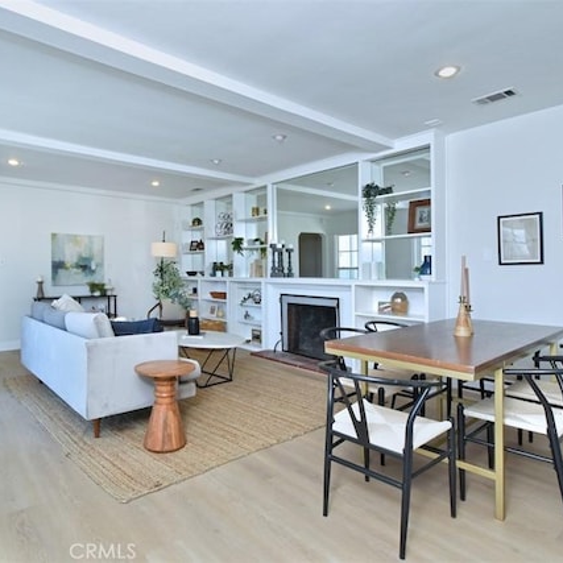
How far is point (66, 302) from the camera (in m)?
4.176
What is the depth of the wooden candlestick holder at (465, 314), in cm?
261.9
